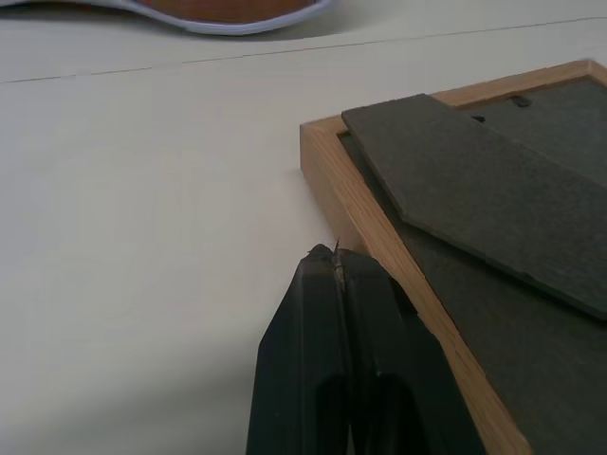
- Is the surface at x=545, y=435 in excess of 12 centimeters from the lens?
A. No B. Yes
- A
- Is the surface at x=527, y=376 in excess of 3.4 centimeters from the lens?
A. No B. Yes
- B
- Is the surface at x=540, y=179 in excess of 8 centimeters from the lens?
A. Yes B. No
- A
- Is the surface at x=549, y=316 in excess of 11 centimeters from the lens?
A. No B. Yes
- A
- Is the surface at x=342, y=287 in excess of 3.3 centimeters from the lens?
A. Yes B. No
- A
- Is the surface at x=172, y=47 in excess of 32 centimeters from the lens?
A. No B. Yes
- A
